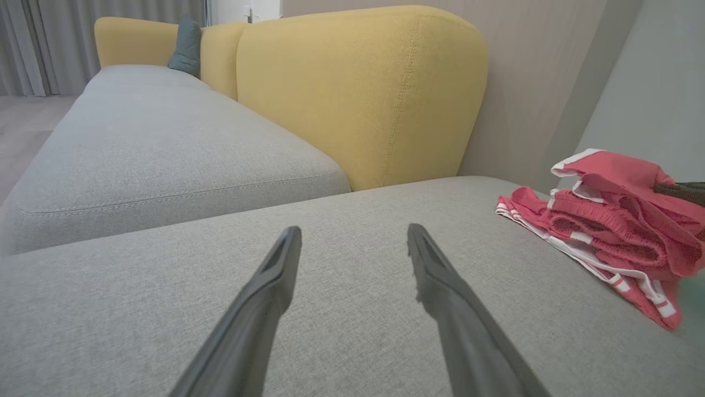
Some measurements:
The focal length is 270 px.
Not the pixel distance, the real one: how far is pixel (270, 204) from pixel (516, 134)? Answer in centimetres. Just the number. 58.7
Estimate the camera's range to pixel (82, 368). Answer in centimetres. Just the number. 13.1
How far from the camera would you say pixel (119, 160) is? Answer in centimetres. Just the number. 41.4
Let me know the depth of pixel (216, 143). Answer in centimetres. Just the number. 51.9
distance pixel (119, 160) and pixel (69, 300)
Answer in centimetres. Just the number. 33.5
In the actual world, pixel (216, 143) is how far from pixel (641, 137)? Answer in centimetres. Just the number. 97.7
